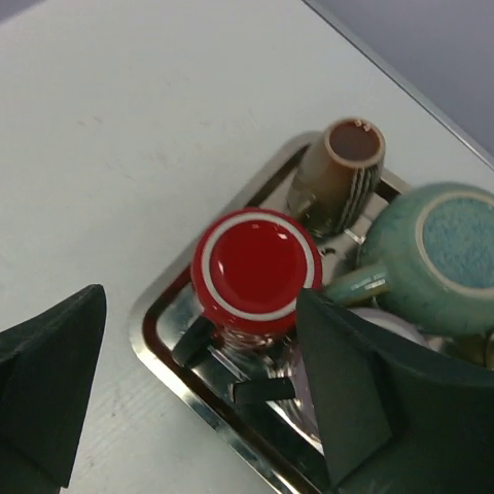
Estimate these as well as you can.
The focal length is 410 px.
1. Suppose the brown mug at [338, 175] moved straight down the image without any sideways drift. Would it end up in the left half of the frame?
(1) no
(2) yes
1
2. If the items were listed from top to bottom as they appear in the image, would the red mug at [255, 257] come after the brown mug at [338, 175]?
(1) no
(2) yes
2
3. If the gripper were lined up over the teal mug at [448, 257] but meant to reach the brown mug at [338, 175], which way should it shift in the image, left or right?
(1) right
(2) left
2
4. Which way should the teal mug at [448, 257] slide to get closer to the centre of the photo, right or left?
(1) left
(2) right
1
